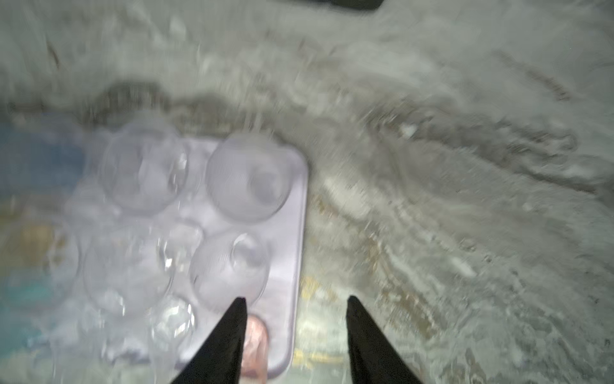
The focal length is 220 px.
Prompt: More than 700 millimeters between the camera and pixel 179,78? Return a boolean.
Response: False

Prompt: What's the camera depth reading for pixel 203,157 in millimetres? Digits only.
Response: 293

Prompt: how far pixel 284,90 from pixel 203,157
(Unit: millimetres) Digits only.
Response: 142

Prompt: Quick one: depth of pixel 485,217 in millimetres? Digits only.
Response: 283

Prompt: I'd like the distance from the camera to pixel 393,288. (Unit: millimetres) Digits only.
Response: 274

